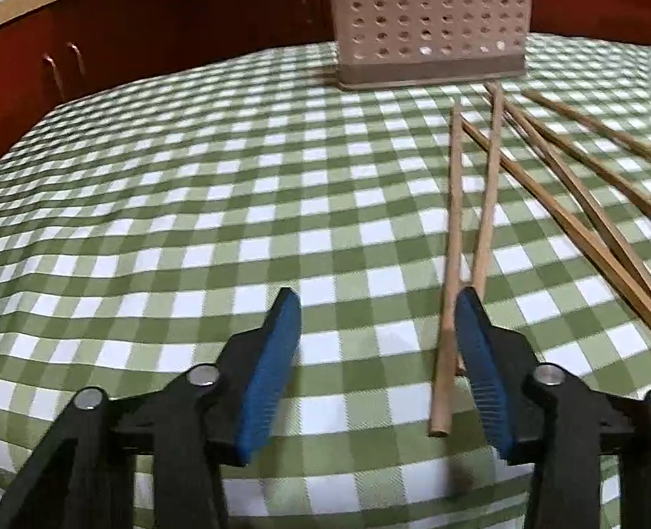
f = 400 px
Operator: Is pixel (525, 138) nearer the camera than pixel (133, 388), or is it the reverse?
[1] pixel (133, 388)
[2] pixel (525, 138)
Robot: 1
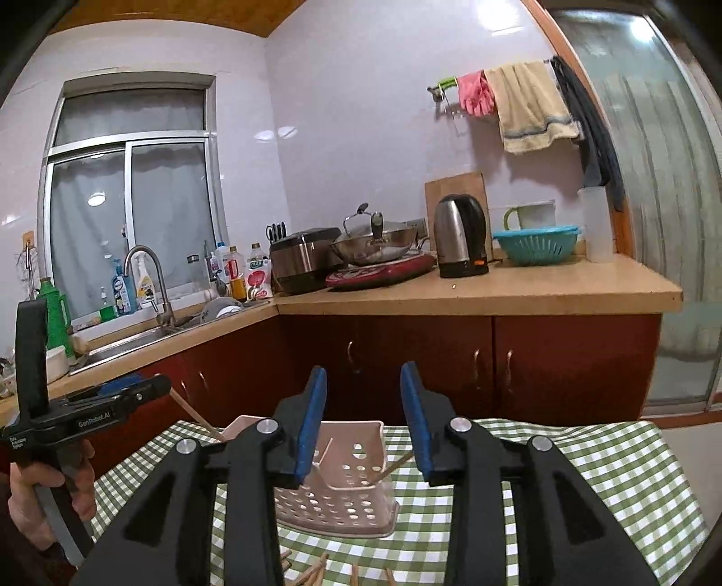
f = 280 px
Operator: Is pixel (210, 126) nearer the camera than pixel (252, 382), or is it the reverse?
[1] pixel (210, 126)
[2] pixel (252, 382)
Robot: 2
